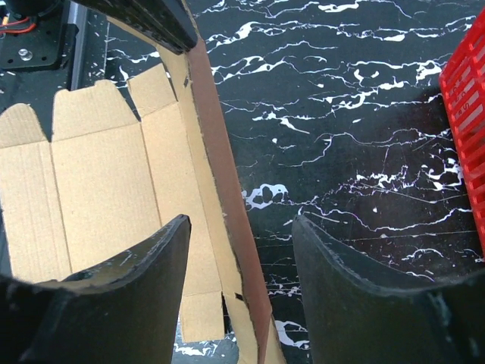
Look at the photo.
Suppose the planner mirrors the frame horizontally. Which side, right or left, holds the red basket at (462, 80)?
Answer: left
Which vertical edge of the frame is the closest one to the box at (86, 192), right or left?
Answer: left
